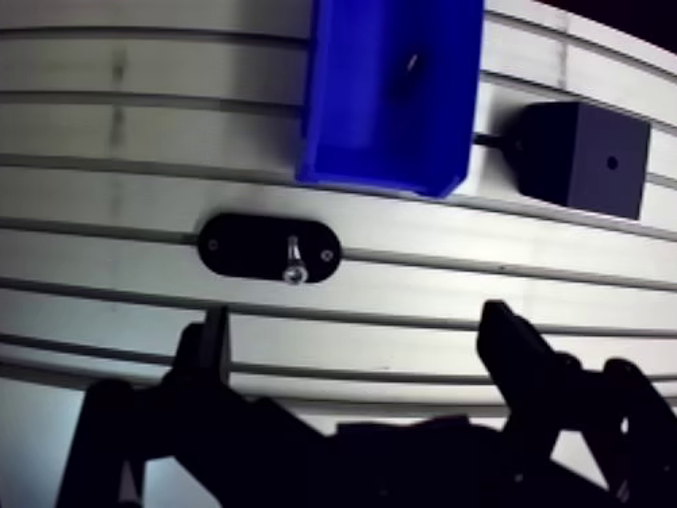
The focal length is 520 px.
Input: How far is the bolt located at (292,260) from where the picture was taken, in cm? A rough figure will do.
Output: 34
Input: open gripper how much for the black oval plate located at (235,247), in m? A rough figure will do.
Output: 0.05
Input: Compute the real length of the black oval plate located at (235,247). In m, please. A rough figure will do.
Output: 0.11
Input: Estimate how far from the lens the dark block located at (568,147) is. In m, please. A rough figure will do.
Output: 0.31
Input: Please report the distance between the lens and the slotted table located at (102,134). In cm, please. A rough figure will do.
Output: 36
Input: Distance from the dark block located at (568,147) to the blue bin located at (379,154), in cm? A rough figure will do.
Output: 14
